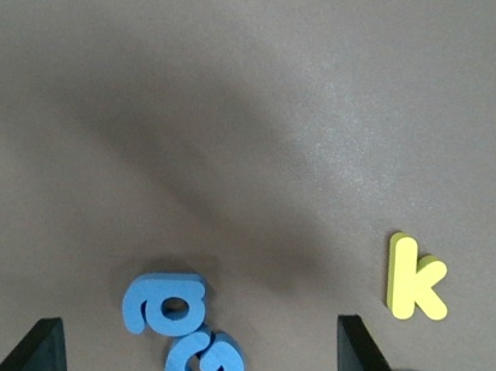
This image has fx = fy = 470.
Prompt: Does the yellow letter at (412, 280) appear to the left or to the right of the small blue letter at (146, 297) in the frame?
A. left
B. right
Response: B

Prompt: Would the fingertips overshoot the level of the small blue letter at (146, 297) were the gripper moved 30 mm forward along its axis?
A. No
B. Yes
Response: B

